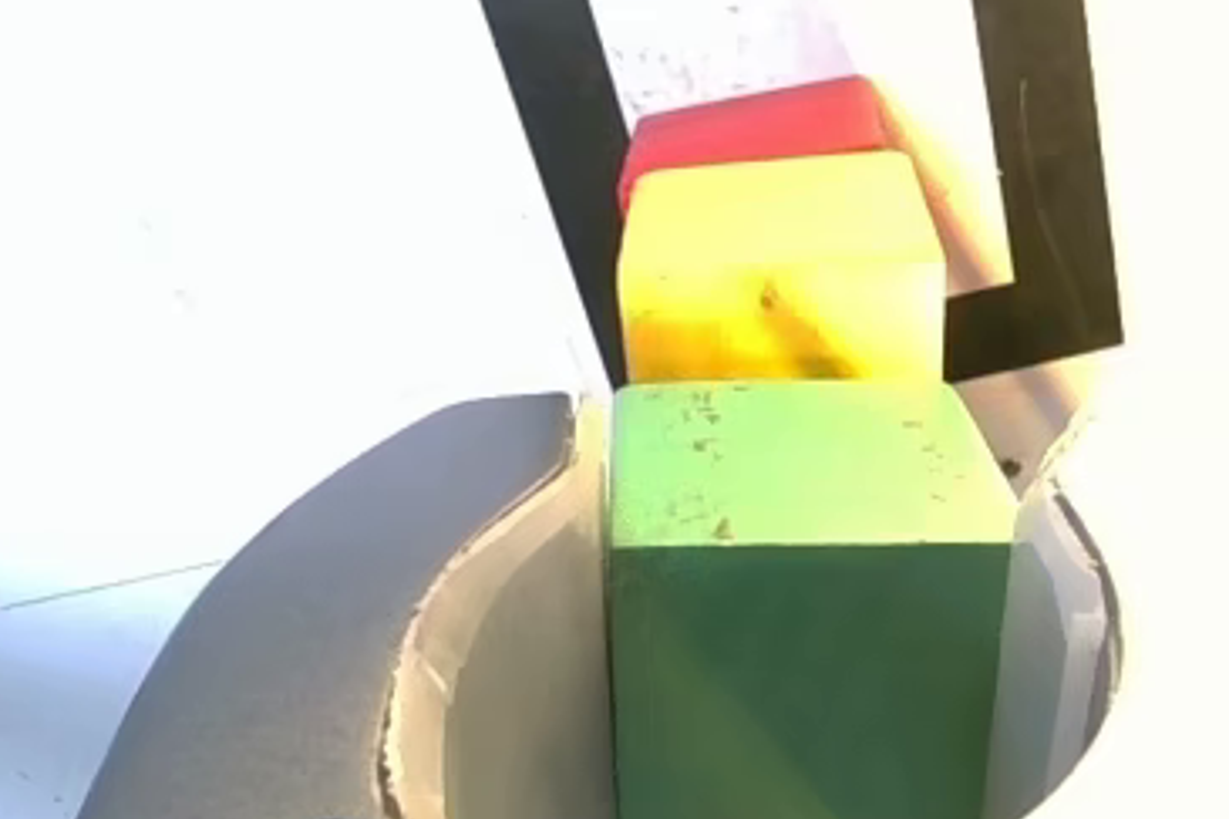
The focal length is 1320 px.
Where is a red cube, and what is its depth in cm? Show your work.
Pixel: (745, 133)
Edges: (625, 166), (884, 106)
Apparent size = √((884 - 625)² + (166 - 106)²) = 266 px
True size ≈ 4.4 cm
Distance = focal length × true size / apparent size = 1320 × 4.4 / 266 = 21.8 cm
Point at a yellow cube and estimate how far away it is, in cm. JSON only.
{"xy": [779, 281], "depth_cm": 16.1}
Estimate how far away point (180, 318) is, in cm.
26.5
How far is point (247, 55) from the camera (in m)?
0.235
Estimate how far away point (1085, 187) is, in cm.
23.2
